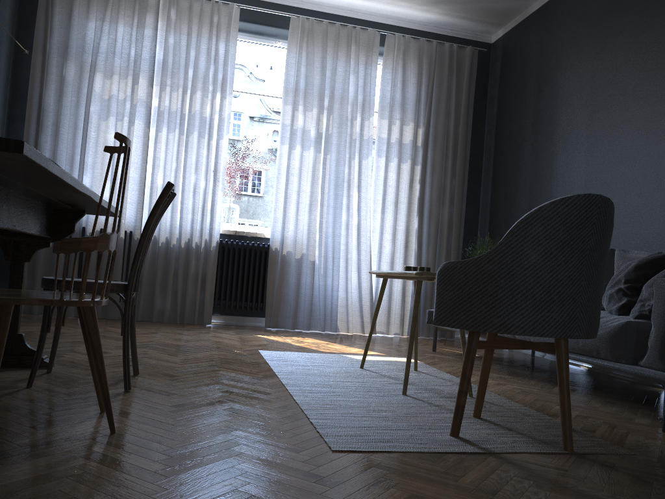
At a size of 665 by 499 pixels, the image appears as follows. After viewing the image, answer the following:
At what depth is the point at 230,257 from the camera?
498 centimetres

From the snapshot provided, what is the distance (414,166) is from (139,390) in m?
3.72

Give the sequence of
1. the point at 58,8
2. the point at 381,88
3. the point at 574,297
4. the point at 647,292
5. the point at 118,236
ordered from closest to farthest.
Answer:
1. the point at 118,236
2. the point at 574,297
3. the point at 647,292
4. the point at 58,8
5. the point at 381,88

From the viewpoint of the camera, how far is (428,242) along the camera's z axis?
538 centimetres

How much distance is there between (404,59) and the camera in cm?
532

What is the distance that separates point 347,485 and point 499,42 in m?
5.24

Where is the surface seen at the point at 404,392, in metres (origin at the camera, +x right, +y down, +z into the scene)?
(0.31, 0.58, 2.51)

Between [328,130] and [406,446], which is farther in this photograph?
[328,130]

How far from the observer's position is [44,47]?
15.2 ft

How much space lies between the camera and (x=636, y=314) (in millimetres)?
2485

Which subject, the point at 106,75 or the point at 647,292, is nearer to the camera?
the point at 647,292

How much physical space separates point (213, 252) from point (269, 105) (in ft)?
5.10

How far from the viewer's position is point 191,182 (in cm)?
490

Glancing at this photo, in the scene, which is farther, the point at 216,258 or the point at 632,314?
the point at 216,258

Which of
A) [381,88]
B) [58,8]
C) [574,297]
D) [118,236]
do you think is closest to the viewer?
[118,236]

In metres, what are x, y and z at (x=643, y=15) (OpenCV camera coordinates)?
(2.02, -1.58, 3.74)

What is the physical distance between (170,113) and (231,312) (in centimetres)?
179

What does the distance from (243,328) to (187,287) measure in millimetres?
585

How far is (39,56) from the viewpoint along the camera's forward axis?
182 inches

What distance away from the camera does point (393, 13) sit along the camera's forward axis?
17.7ft

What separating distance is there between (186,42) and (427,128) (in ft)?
7.42

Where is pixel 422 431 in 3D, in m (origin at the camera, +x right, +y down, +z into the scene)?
(0.30, 0.57, 1.91)

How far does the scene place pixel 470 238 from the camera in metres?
5.67
